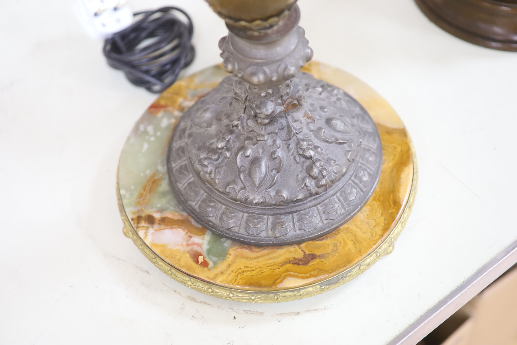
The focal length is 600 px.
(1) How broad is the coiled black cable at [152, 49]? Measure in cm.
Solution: 7.1 centimeters
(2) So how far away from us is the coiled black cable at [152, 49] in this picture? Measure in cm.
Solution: 48.8 centimeters
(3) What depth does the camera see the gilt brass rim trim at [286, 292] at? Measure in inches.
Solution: 14.2 inches
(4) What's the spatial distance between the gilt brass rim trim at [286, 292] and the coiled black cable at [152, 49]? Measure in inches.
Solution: 9.3 inches
